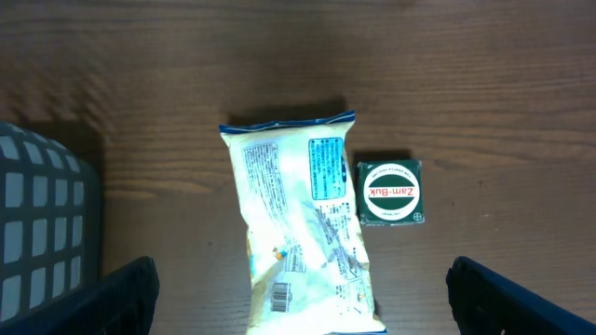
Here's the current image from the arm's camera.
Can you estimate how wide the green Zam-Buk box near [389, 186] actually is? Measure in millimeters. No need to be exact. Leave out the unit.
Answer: 62
